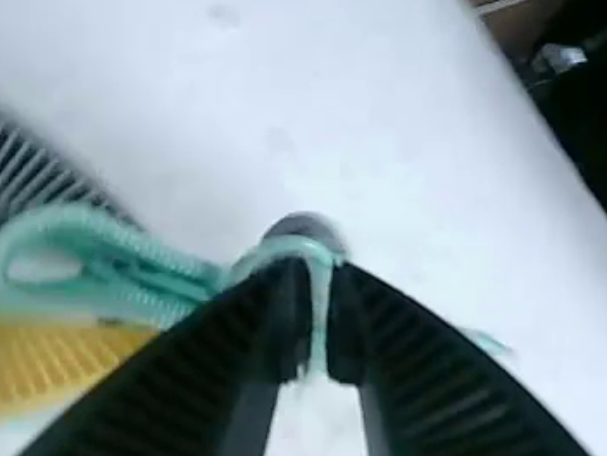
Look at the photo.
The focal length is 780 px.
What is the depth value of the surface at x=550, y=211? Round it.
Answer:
About 54 centimetres.
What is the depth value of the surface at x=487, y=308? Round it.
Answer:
About 48 centimetres.
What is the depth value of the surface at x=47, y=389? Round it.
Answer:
About 18 centimetres.
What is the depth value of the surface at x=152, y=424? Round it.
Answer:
About 10 centimetres.
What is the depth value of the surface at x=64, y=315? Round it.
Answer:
About 18 centimetres.
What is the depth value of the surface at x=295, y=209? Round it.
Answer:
About 45 centimetres.
